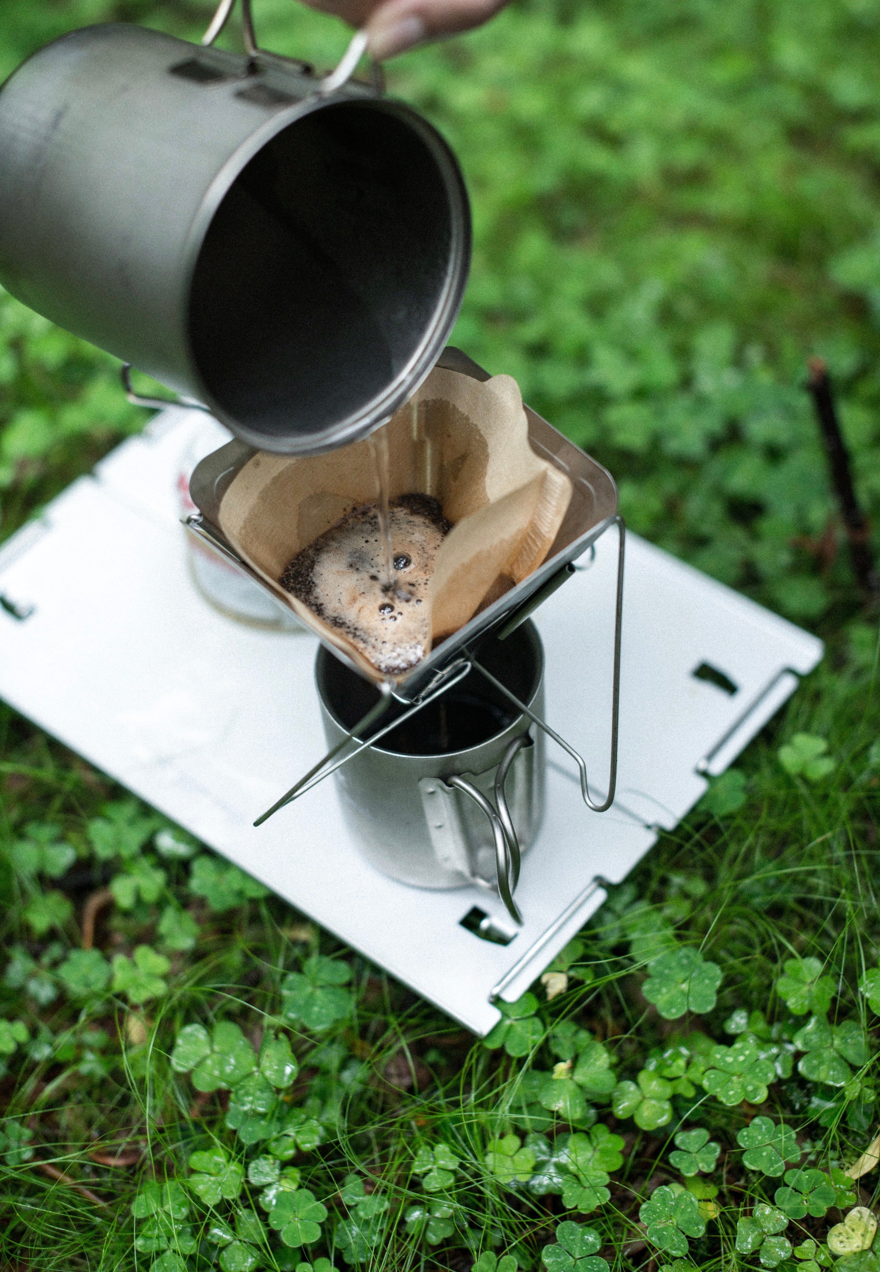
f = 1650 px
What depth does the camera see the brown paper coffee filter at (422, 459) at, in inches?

approximately 21.7in

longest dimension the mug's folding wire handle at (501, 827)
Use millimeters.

approximately 55mm

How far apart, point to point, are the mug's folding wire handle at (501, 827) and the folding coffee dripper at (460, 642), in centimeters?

approximately 5.8cm

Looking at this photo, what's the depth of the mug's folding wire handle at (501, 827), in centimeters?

approximately 49.4cm

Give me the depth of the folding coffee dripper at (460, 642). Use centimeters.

approximately 48.4cm

